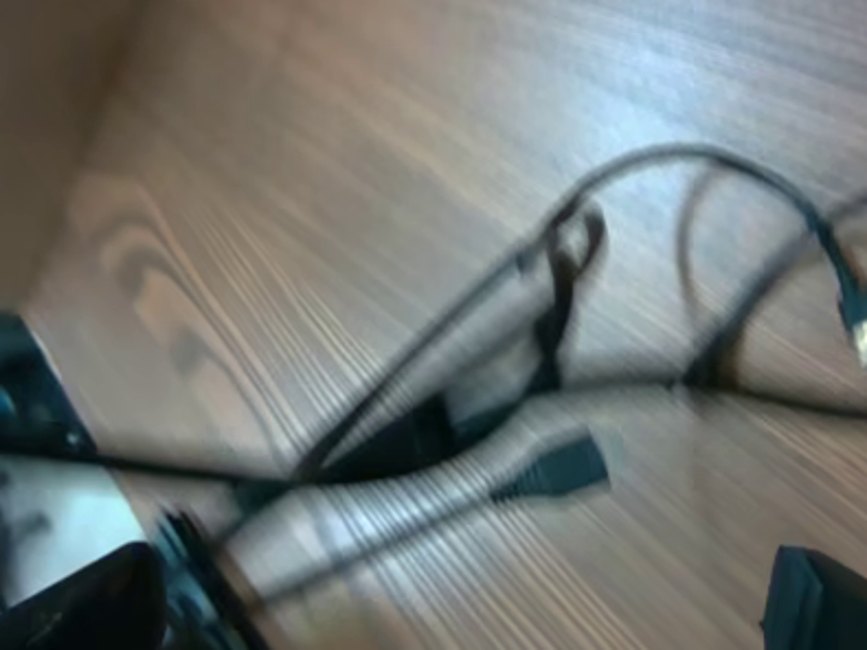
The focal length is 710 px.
In the left-right direction, the small plug at pixel (861, 312) is displaced from the claw by 17 cm right.
The camera depth at the small plug at pixel (861, 312) is 31 cm.
